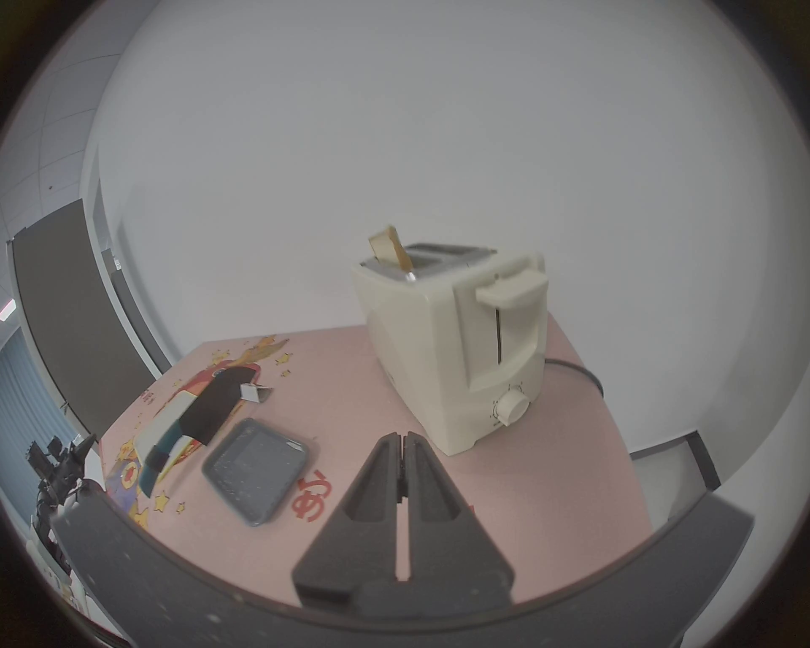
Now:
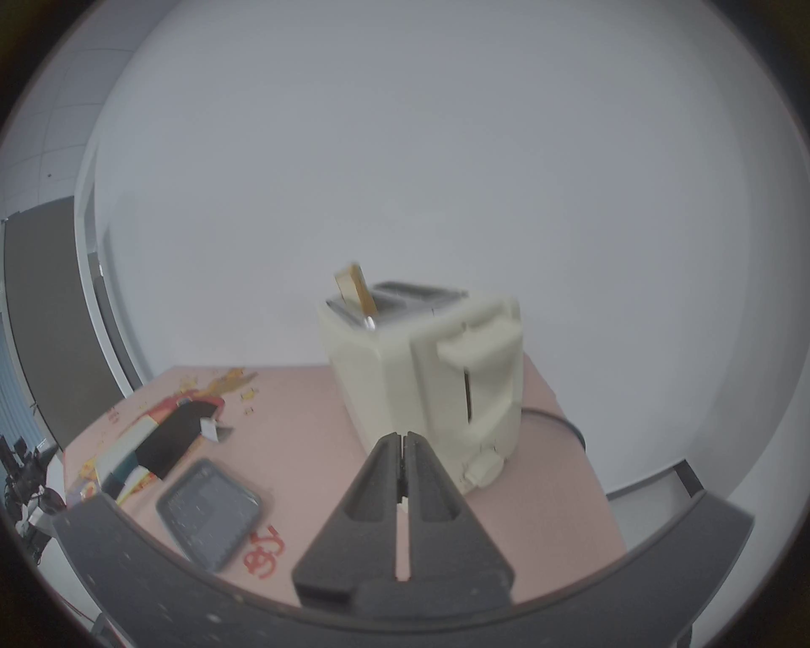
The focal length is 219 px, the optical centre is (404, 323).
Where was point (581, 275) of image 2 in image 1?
[601, 235]
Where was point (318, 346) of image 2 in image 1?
[347, 309]
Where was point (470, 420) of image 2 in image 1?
[500, 362]
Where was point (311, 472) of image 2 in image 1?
[352, 419]
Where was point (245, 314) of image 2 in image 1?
[274, 284]
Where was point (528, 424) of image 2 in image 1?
[551, 372]
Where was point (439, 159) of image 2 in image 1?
[460, 121]
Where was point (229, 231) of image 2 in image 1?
[252, 205]
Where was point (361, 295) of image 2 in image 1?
[399, 254]
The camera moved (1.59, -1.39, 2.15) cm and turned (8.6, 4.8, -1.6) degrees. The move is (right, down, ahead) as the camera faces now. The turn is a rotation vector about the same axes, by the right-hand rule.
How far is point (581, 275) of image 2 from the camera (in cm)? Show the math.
Same point in image 1: (601, 235)
Lens distortion: too large to triangulate
Estimated depth ≈ 31.0 cm
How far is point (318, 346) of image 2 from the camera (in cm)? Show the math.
Same point in image 1: (347, 309)
Lens distortion: small
Corrected for the turn = (347, 309) rotated by (-8.6, -4.8, 1.6) degrees = (327, 340)
Disparity in x = 327 - 318 = 9 px, too small to triangulate
Estimated depth ≈ 43.6 cm
